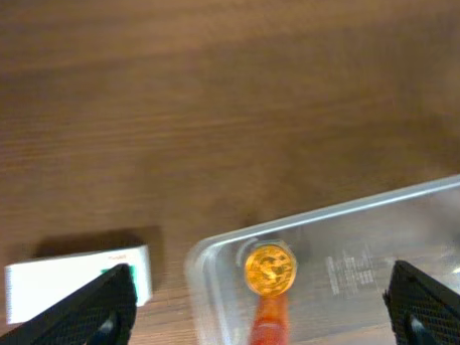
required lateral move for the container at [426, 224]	Right
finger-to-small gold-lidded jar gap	177 mm
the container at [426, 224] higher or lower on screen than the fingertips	Higher
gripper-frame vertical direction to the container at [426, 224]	Down
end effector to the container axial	187 mm
